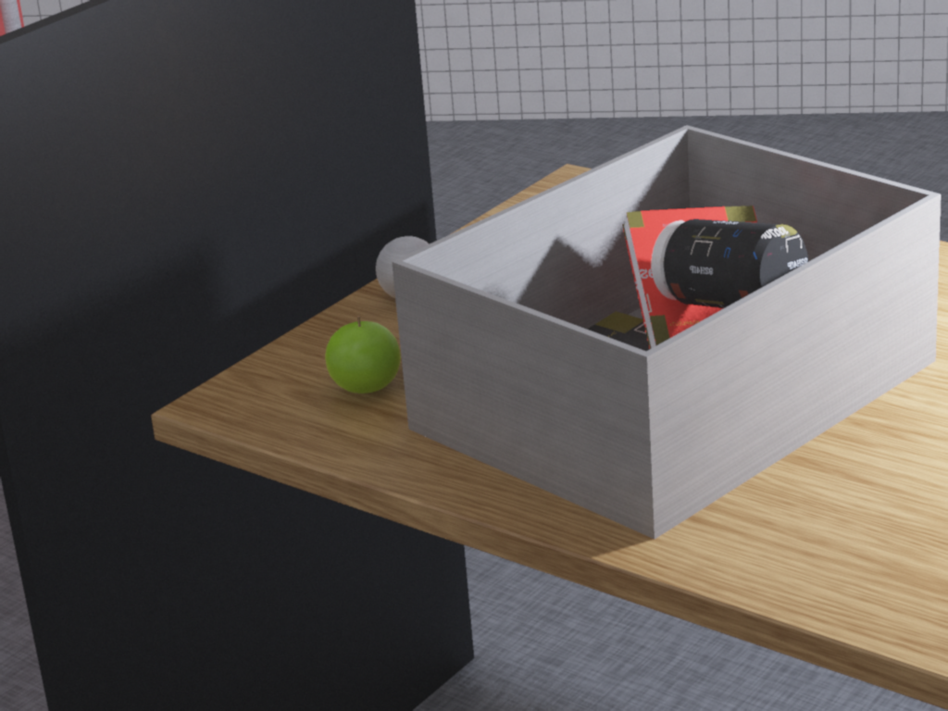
- measured depth of the jar @ [722, 259]: 1.83 metres
- pixel [815, 194] camera depth: 2.00 metres
- range the jar @ [722, 259] to pixel [775, 328]: 0.09 metres
